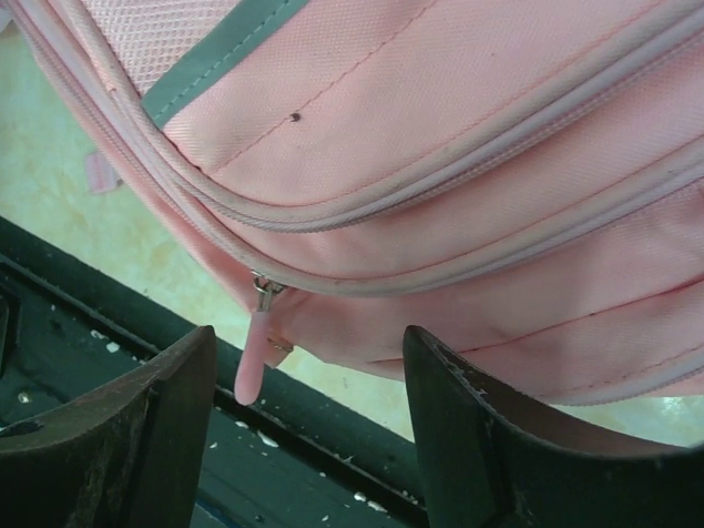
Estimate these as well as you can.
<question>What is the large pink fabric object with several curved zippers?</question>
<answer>It is a bag, likely a backpack.</answer>
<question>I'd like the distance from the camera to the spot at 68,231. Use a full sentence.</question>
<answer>From the look of it, the spot at 68,231 is 31.5 cm from the camera.</answer>
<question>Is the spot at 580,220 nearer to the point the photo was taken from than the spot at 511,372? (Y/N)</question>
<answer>Y.</answer>
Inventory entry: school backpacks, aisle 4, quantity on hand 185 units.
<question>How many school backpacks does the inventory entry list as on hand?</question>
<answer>The entry lists 185 units on hand.</answer>
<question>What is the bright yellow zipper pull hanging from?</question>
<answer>The pull is pink; it hangs from a bag's zipper.</answer>
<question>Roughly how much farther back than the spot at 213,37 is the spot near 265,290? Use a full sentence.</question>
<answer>Relative to the spot at 213,37, the spot near 265,290 is further back by 4.4 cm.</answer>
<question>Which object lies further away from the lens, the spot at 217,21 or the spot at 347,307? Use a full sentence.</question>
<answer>Looking at the spot at 217,21 and the spot at 347,307, the one further back is the spot at 347,307.</answer>
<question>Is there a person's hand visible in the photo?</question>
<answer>No, there is no hand in view.</answer>
